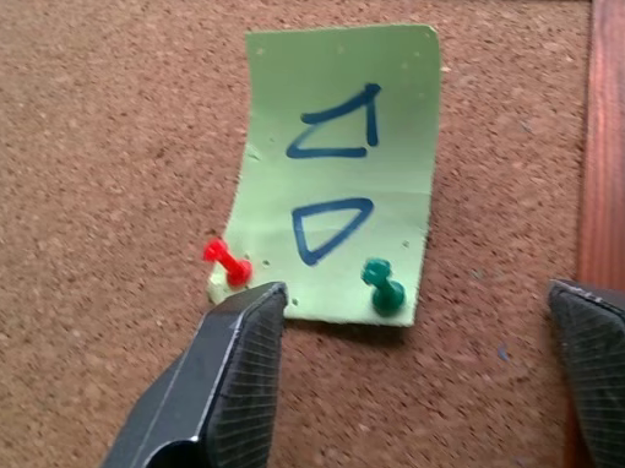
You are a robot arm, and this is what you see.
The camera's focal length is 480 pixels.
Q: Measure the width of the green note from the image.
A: ~52 mm
